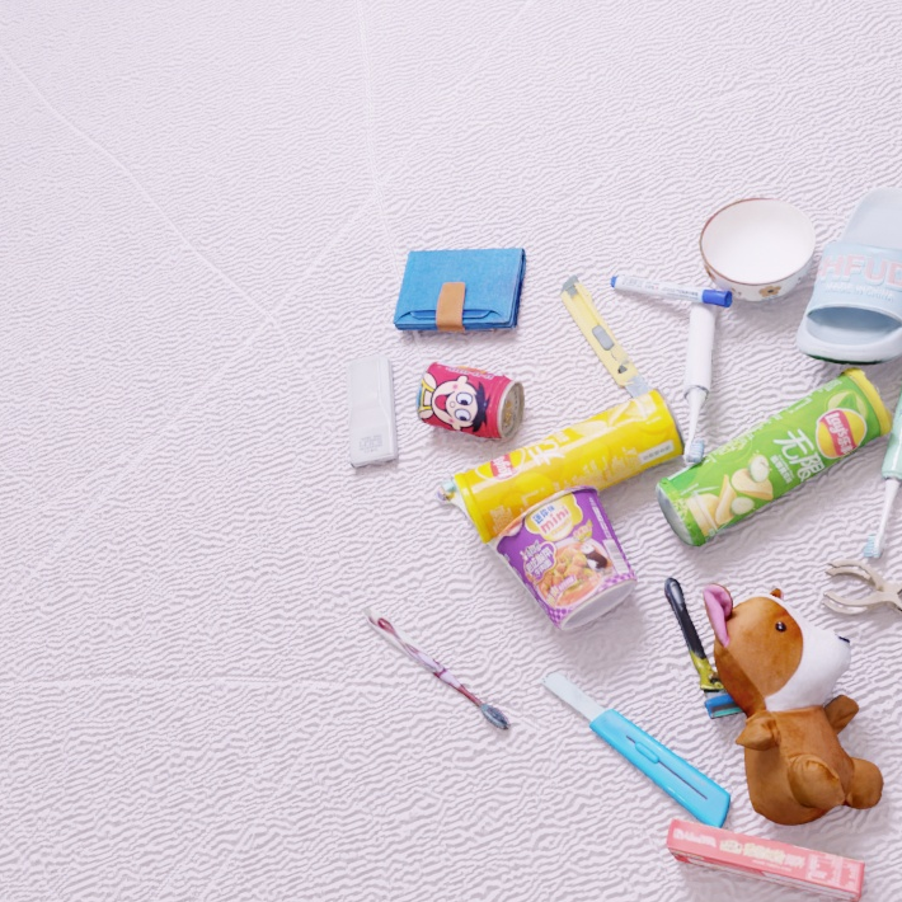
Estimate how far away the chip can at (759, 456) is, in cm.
107.2
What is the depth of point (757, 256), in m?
1.134
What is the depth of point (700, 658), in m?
1.029
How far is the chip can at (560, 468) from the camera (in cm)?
109.9
